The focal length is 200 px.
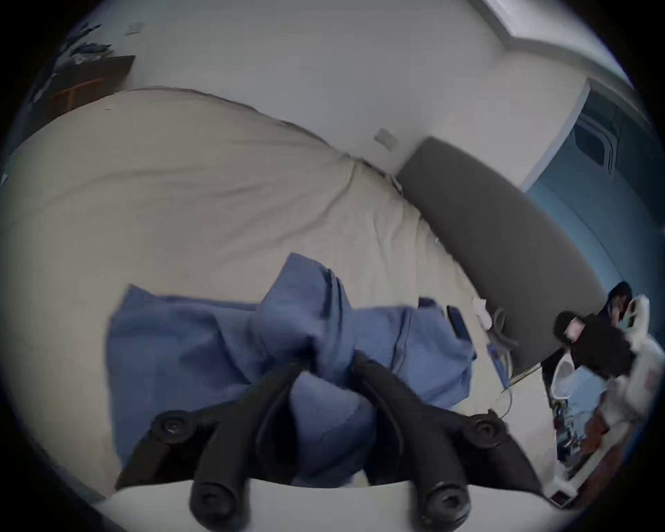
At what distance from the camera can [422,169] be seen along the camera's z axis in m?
1.157

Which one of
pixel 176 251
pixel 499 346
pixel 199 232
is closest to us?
pixel 176 251

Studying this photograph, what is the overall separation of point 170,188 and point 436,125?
65.52 inches

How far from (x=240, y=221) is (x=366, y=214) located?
36.6 cm

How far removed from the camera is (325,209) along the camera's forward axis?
413 millimetres

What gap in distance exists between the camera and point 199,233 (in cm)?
19.9

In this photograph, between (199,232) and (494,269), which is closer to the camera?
(199,232)

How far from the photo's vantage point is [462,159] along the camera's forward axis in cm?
87.6

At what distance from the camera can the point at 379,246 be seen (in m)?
0.437

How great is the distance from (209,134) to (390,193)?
88.3 cm

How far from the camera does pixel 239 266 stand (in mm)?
205

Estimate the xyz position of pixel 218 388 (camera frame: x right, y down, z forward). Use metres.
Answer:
(-0.090, 0.095, 0.118)

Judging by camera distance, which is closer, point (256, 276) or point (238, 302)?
point (238, 302)

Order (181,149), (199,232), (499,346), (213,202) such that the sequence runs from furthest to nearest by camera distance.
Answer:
(499,346), (181,149), (213,202), (199,232)

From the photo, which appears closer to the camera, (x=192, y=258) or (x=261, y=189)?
(x=192, y=258)

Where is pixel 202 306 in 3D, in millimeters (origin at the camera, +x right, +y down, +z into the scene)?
(-117, 36, 149)

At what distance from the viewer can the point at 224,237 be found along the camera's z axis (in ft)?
0.716

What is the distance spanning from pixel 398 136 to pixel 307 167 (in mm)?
1060

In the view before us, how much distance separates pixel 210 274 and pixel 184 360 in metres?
0.091

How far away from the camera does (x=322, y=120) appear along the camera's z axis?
105.7 cm

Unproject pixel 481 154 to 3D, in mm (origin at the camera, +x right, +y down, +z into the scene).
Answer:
(962, -730, 900)

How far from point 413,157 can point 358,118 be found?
0.502 m

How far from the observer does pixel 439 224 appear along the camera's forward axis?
967 millimetres
